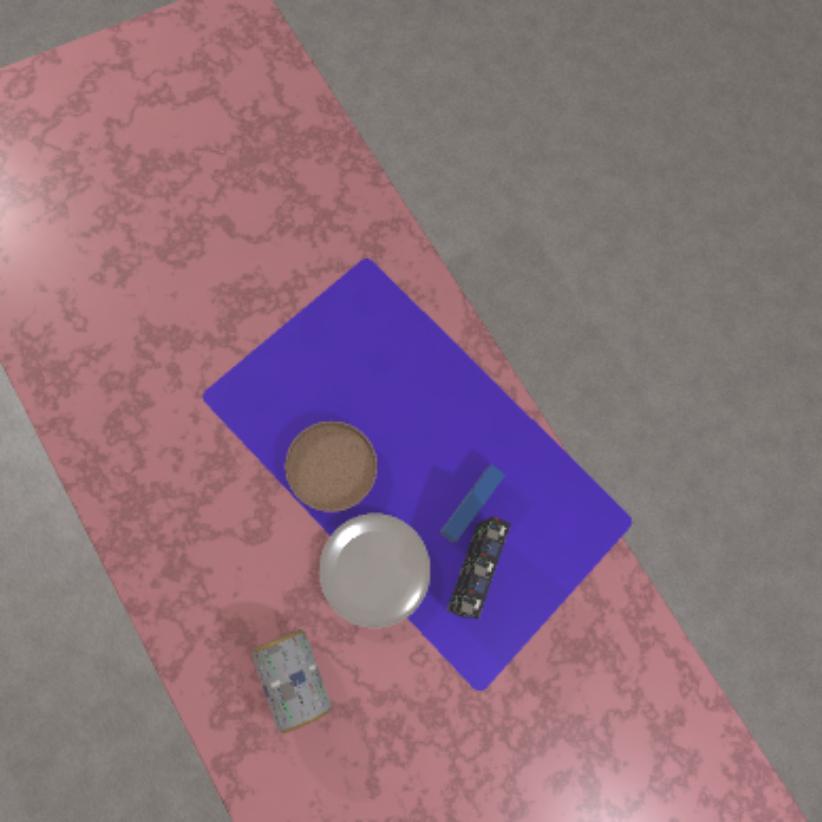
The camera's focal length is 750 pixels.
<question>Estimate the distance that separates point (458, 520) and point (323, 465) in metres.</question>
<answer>0.212 m</answer>
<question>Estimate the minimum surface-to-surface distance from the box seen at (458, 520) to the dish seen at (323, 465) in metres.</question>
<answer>0.118 m</answer>
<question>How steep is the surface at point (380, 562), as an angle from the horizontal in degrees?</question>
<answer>0 deg</answer>
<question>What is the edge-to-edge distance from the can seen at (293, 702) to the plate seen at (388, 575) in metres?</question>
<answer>0.050 m</answer>
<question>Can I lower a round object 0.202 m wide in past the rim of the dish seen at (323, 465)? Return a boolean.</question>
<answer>False</answer>
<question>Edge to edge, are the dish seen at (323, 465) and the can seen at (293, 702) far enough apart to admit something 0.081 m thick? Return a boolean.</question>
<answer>True</answer>
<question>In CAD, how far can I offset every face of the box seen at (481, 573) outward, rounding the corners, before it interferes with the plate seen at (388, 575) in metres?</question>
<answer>0.038 m</answer>
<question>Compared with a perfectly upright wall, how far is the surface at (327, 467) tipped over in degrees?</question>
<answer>90 deg</answer>
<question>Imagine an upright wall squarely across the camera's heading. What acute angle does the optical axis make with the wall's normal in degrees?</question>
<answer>73 deg</answer>
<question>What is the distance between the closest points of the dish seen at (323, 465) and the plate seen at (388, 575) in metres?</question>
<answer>0.015 m</answer>
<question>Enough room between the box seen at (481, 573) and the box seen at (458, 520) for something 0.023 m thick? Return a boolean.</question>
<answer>False</answer>
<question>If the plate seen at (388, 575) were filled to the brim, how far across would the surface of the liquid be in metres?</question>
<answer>0.153 m</answer>
